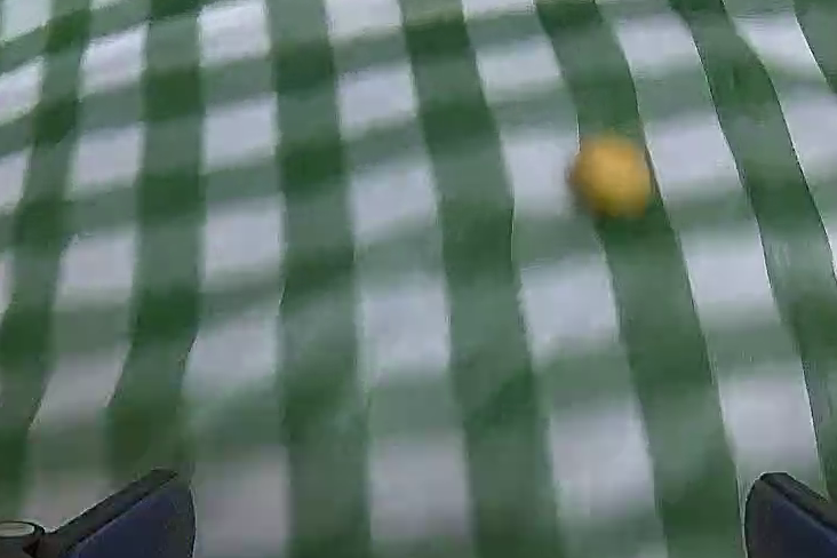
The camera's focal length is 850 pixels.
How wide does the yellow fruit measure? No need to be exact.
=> about 3 cm
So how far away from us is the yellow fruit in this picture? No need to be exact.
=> about 31 cm
